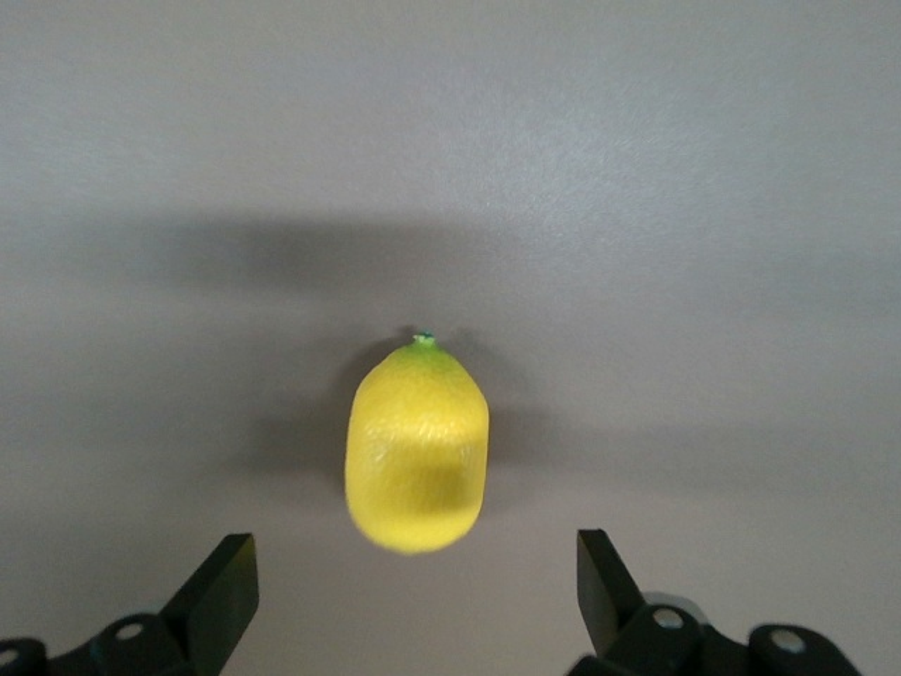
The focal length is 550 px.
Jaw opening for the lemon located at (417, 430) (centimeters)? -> 5.5 cm
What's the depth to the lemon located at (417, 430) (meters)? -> 0.206 m
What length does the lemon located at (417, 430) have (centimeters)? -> 9.3 cm
